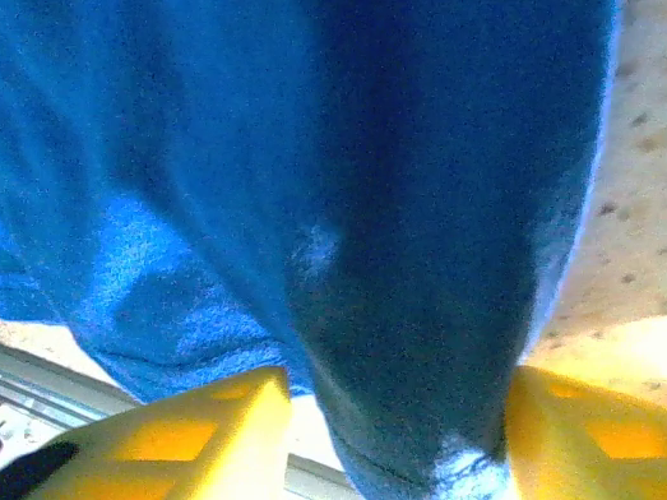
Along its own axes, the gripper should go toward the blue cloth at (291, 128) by 1.5 centimetres to the left and 5.1 centimetres up.
